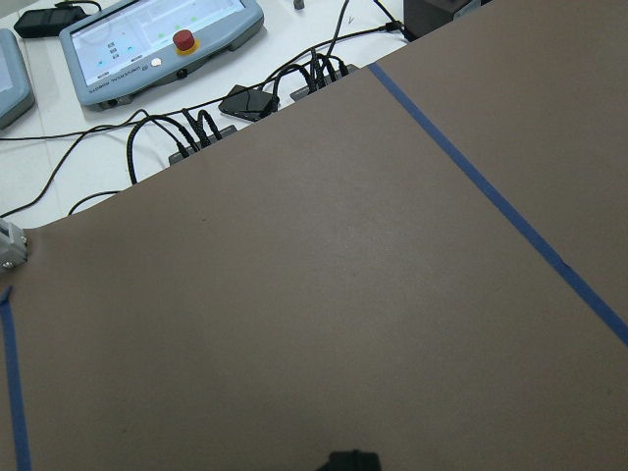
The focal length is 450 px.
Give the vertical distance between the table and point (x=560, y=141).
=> 0 mm
